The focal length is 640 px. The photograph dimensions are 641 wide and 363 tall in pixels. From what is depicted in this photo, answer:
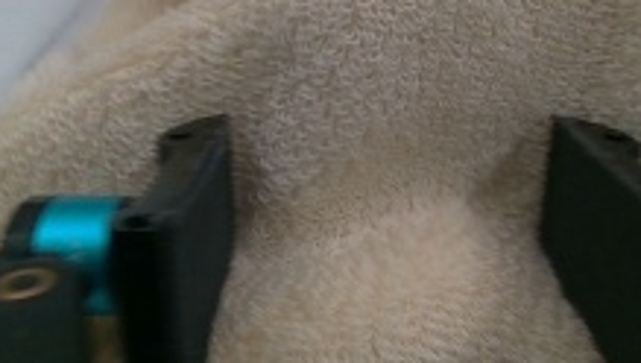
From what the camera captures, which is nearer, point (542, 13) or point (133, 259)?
point (133, 259)

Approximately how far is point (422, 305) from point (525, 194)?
0.104 ft

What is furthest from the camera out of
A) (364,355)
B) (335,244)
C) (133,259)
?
(335,244)

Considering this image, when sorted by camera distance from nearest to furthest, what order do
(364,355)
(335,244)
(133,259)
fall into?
1. (133,259)
2. (364,355)
3. (335,244)

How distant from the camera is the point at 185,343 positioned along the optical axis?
0.08 m

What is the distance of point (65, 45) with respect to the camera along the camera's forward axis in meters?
0.18

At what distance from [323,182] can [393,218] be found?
1.7 centimetres

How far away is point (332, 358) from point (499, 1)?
0.07 m

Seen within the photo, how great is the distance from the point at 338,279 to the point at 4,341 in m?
0.07

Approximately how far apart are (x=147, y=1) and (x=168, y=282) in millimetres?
134

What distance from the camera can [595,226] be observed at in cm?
8.9

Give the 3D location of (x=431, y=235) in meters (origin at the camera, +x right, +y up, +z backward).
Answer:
(0.021, -0.010, -0.122)

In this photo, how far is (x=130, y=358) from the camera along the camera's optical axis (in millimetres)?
78

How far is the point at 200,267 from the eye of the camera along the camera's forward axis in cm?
8.4

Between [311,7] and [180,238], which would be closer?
[180,238]

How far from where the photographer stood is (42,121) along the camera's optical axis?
0.11 metres

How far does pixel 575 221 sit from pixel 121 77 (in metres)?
0.08

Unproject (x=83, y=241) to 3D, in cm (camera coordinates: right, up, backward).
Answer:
(-3.0, -0.7, -8.1)

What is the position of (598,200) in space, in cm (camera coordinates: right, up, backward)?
(3.9, -0.3, -8.8)

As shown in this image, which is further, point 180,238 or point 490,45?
point 490,45

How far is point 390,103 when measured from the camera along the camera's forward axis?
114 millimetres

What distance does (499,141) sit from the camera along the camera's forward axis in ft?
0.40

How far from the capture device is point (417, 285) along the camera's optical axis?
11.3 centimetres
